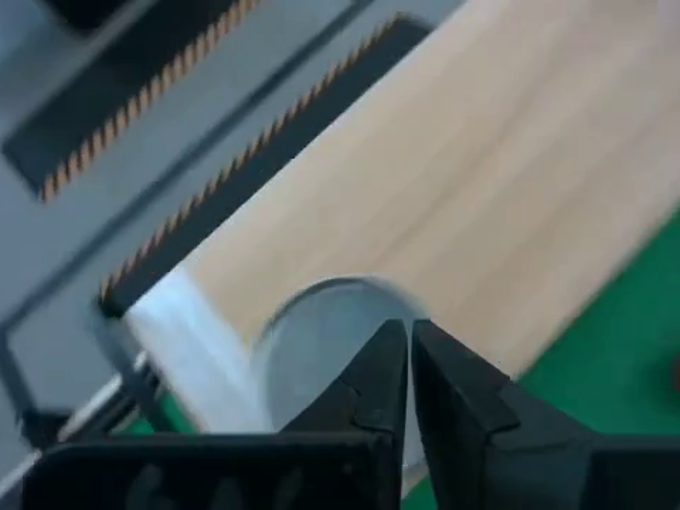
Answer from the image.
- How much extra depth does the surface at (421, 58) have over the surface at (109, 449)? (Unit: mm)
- 285 mm
